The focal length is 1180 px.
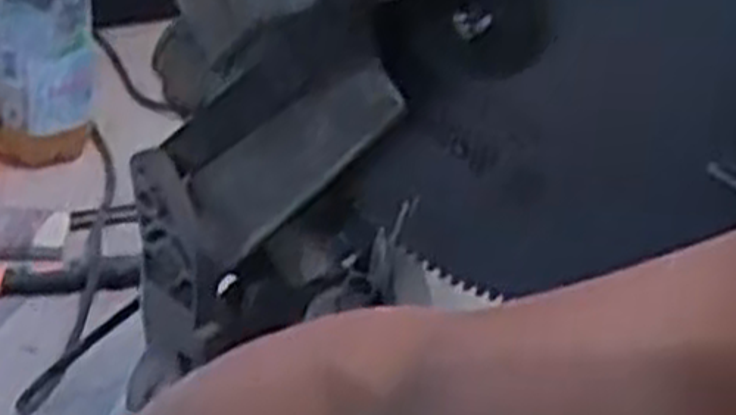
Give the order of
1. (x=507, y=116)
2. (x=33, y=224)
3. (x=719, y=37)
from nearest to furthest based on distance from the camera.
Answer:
(x=719, y=37) < (x=507, y=116) < (x=33, y=224)

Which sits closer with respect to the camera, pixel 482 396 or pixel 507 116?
pixel 482 396

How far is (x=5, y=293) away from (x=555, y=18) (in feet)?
1.73

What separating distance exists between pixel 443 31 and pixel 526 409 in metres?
0.18

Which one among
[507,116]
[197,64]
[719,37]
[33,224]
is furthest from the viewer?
[33,224]

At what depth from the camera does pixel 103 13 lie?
3.630ft

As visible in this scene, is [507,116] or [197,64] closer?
[507,116]

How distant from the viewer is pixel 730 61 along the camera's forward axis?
1.422ft

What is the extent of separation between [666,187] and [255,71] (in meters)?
0.18

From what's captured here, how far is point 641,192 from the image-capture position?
0.48 m

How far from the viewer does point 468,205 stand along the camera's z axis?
0.51 metres

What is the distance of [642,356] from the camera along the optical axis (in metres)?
0.28

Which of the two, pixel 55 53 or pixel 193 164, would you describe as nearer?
pixel 193 164

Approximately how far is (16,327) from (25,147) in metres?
0.19

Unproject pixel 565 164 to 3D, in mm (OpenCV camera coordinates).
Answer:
(78, -18, 473)

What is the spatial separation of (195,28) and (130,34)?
1.902ft

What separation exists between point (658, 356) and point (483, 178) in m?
0.22

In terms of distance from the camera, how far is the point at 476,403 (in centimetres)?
31.0

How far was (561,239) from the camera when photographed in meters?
0.51

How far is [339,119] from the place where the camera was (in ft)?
1.64

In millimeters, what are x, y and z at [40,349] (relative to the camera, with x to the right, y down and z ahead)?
(-224, 97, 806)

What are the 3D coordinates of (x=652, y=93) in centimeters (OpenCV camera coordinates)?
(10.6, -4.3, 44.4)

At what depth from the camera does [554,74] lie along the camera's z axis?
442 mm
